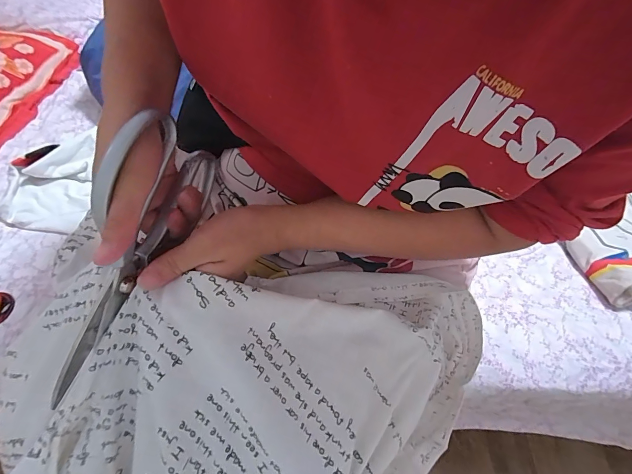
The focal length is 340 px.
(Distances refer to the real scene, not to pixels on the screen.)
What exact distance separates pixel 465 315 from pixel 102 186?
31.2cm

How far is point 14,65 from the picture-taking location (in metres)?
0.709

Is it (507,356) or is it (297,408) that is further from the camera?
(507,356)

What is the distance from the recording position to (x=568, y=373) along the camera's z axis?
0.387 meters

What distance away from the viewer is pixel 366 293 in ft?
1.044

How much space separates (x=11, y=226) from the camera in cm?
50.9

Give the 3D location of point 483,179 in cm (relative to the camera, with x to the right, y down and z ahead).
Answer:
(9.9, -3.4, 19.8)

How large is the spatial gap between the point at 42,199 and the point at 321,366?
0.512 metres

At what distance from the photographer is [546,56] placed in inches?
5.70

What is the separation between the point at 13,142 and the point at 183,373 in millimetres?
640

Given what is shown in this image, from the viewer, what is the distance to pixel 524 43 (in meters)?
0.146

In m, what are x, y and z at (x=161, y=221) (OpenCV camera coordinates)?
(-0.120, -0.013, 0.275)

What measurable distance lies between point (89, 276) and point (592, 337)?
0.523 metres

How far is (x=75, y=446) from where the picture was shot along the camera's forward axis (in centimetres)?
26.8

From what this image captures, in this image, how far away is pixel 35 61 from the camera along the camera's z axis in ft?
2.434

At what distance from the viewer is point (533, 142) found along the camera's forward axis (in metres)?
0.170

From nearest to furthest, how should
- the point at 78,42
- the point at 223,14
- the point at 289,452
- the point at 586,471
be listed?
the point at 223,14, the point at 289,452, the point at 586,471, the point at 78,42

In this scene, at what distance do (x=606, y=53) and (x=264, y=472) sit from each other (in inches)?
12.13

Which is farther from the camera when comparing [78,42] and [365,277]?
[78,42]

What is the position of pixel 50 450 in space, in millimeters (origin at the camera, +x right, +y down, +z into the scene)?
(-187, 151, 261)

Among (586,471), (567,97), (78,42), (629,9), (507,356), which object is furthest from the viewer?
(78,42)

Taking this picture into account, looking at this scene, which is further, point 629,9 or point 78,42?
point 78,42

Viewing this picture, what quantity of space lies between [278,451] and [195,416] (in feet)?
0.203
